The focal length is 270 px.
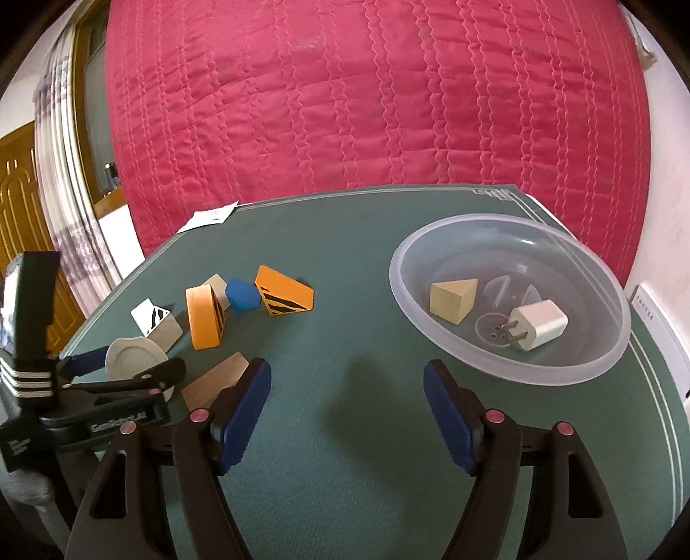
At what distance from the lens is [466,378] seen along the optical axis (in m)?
0.16

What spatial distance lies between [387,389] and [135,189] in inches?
38.21

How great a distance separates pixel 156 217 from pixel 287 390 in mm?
827

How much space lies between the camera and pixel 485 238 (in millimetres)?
266

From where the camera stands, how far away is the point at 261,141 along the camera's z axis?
51.6cm

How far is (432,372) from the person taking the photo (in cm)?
9.9

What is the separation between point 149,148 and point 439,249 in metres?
0.85

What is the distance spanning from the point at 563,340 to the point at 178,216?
2.904 feet

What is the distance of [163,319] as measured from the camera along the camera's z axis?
217mm

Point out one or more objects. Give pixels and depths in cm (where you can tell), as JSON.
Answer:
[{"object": "cream wedge", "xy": [452, 300], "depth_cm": 18.9}, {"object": "white charger plug", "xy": [537, 324], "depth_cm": 15.0}, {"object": "clear plastic bowl", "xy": [603, 362]}]

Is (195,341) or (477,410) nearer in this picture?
(477,410)

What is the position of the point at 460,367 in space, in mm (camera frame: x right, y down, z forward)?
(80, 53, 170)

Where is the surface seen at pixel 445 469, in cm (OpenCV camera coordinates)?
(5.5, 9.9, 11.6)

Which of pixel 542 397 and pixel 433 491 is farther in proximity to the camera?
pixel 542 397

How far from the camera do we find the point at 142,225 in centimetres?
71.0

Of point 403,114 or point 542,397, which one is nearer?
point 542,397

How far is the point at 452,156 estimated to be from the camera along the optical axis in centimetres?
46.2

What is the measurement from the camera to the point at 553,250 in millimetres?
227
